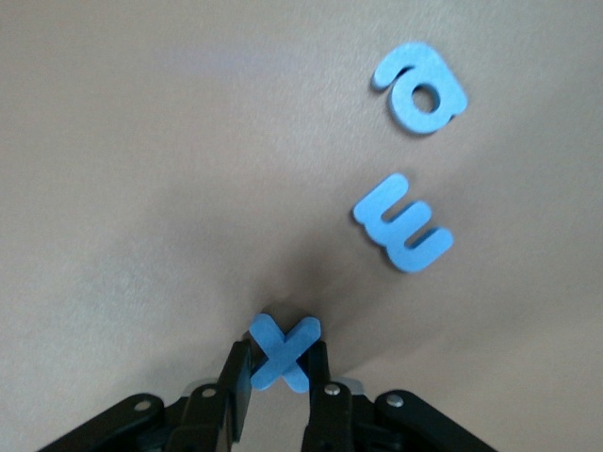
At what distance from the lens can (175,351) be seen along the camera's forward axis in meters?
0.16

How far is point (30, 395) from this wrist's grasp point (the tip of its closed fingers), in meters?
0.12

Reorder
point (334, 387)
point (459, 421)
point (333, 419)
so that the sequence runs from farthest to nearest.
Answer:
point (459, 421) > point (334, 387) > point (333, 419)

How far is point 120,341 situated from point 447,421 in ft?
0.45

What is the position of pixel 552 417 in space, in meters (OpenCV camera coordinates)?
(0.108, 0.083, 0.157)

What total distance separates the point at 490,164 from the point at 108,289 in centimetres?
16.7

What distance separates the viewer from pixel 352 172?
145 millimetres

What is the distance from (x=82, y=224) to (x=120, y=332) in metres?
0.05

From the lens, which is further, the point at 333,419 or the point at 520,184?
the point at 520,184

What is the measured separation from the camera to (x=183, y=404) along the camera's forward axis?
11.9 centimetres

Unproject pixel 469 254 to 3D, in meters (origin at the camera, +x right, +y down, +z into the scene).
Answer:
(0.068, 0.011, 0.148)

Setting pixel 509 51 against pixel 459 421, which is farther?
pixel 459 421

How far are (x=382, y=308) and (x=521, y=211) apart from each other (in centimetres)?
6.8

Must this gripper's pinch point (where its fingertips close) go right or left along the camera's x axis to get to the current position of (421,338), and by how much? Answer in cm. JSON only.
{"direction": "right", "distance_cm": 6.1}

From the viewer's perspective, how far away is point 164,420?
0.11 metres

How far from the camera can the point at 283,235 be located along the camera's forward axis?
15.1 centimetres

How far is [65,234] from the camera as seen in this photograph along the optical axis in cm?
15.6

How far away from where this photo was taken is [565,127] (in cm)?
13.8

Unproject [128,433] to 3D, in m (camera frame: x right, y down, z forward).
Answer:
(-0.048, 0.056, 0.098)

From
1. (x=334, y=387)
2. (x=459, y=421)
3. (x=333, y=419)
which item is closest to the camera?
(x=333, y=419)

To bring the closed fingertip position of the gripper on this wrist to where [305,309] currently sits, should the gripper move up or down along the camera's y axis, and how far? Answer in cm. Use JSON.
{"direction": "up", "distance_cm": 2.5}

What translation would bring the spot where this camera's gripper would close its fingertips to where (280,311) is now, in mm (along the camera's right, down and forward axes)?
(1, -24, -8)

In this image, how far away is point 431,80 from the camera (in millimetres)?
133

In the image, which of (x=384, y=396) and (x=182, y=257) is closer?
(x=384, y=396)

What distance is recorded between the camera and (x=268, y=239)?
151 mm

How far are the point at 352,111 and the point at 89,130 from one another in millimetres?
107
